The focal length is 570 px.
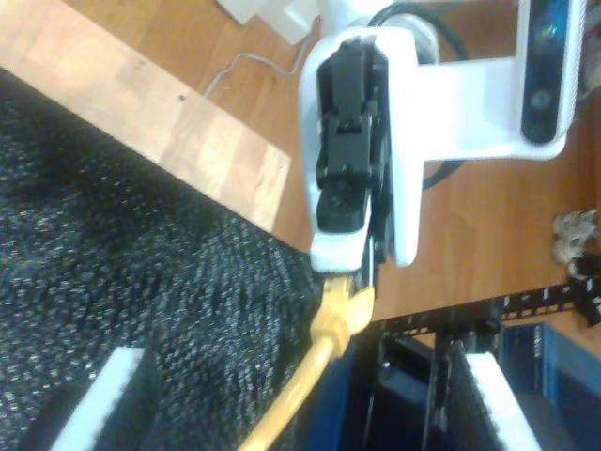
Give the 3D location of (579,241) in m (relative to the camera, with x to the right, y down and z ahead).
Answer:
(1.798, 0.114, 3.805)

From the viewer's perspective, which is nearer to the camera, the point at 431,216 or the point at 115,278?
the point at 115,278

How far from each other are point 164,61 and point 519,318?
1623 mm

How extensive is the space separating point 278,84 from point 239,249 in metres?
1.71

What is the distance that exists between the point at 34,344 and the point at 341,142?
0.36 meters

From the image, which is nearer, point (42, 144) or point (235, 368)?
point (42, 144)

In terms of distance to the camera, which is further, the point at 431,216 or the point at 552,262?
the point at 552,262

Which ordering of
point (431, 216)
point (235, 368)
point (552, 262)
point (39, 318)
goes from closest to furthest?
point (39, 318) → point (235, 368) → point (431, 216) → point (552, 262)

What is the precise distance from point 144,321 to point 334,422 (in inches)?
12.55

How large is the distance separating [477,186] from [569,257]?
3.248 ft

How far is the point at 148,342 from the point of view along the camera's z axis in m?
0.56

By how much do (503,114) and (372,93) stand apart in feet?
0.25

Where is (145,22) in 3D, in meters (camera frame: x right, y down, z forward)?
(-0.544, -0.676, 1.933)

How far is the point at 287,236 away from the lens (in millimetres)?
2074

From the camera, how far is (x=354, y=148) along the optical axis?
0.28 meters

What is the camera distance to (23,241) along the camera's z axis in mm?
509

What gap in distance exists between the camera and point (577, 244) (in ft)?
12.38

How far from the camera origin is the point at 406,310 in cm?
252.4

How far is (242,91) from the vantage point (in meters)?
2.14

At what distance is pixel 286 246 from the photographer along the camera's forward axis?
711 millimetres

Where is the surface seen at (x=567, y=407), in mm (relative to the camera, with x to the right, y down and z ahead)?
(268, 189, 594)

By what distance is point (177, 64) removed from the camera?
197.8 centimetres

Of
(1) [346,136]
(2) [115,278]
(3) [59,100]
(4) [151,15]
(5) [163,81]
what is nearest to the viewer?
(1) [346,136]
